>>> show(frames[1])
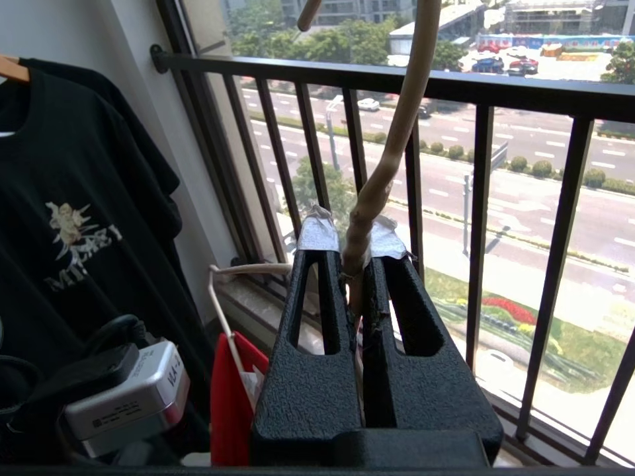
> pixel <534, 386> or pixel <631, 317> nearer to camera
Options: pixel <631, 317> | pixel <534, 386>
pixel <631, 317>
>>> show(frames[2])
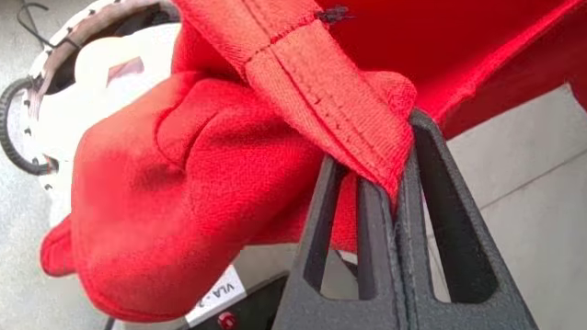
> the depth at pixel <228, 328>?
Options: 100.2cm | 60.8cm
100.2cm
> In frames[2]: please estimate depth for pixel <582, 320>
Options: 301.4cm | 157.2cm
157.2cm
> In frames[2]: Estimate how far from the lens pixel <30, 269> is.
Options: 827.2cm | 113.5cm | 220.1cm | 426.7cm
113.5cm
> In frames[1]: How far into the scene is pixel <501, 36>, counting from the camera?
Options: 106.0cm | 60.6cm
60.6cm
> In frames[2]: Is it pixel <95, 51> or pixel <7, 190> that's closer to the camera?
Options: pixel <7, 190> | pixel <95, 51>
pixel <95, 51>
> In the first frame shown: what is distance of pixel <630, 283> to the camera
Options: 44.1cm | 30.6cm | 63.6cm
63.6cm
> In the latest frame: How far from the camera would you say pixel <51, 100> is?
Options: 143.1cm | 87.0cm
87.0cm
